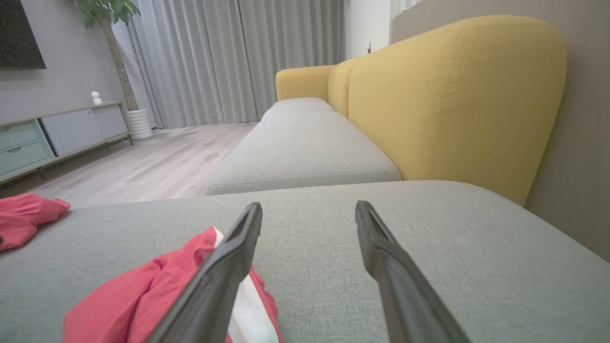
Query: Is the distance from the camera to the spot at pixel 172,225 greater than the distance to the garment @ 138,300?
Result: yes
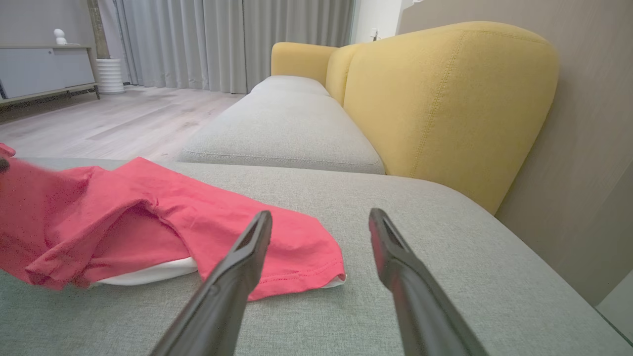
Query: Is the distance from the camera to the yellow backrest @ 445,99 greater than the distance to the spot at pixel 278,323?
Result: yes
